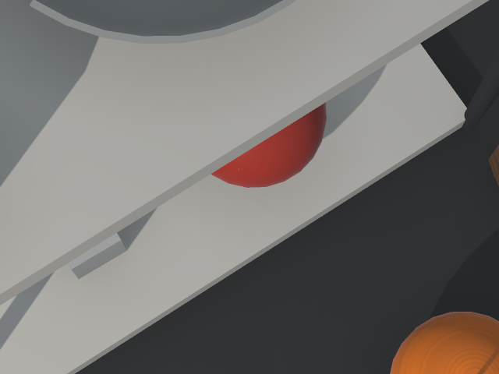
[request] Which has the lower depth value, the spot at pixel (86, 121) or the spot at pixel (137, 238)?
[reply] spot at pixel (86, 121)
[request] Can you tell how far the spot at pixel (248, 106) is from the camera? Report lengths in cm. Digits only.
[reply] 50.3
[request] How far away does the spot at pixel (354, 103) sit from the point where this was shot? Report lengths in cm. Digits only.
[reply] 76.7
